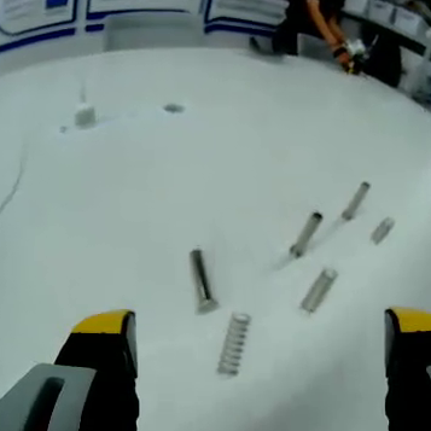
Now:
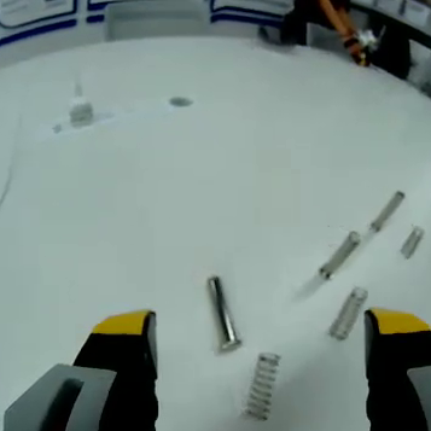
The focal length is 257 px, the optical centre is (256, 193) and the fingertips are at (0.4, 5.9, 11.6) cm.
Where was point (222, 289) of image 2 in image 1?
[204, 260]
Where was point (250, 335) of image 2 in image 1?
[226, 298]
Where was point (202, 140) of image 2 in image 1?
[193, 141]
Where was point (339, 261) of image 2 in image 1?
[307, 239]
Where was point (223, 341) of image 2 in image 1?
[203, 301]
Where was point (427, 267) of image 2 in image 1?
[398, 253]
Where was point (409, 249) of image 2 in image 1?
[379, 236]
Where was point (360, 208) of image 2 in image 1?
[336, 198]
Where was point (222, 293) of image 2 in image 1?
[203, 263]
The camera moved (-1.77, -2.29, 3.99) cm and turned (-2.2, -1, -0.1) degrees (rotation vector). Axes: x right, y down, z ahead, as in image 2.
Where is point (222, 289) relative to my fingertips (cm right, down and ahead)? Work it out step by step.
In image 1: (204, 260)
Lens distortion: small
With the camera's turn undone = (204, 260) rotated by (2.2, 1, 0.1) degrees = (209, 249)
Disparity in y = 249 - 289 = -40 px
Pixels from centre = 249 - 193 = 56 px
Depth = (focal length * move down - pixels from centre * move ahead) / disparity = (257 * (-2.29) - 56 * 3.99) / (-40) = (-588.53 - 223.44) / (-40) = -811.97 / (-40) = 20.3 cm
Right of the camera ≈ -2.8 cm
Down from the camera ≈ 8.0 cm
Offset = (right, down, depth) - fingertips = (-2.8, 8.0, 20.3) - (0.4, 5.9, 11.6) = (-3.2, 2.1, 8.7) cm
Between the fingers? no
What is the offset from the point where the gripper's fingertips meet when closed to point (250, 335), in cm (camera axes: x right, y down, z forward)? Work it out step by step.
In image 1: (226, 298)
Lens distortion: too large to triangulate
Depth ≈ 17.4 cm
Right of the camera ≈ -0.4 cm
Down from the camera ≈ 10.7 cm
Offset = (right, down, depth) - fingertips = (-0.4, 10.7, 17.4) - (0.4, 5.9, 11.6) = (-0.8, 4.8, 5.8) cm
Between the fingers? no
